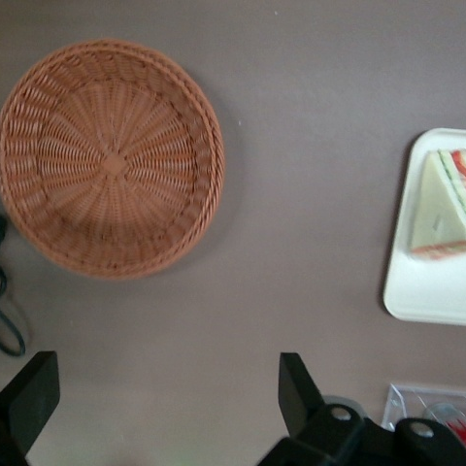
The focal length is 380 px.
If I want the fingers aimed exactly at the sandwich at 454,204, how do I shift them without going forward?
Right by 32.2 cm, up by 4.4 cm.

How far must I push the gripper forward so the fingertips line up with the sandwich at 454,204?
Roughly 29.8 cm.

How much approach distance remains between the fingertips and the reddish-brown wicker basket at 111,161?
Roughly 36.4 cm.

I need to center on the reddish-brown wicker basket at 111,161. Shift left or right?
Left.

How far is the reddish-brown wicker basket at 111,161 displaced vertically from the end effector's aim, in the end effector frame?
Up by 9.6 cm.

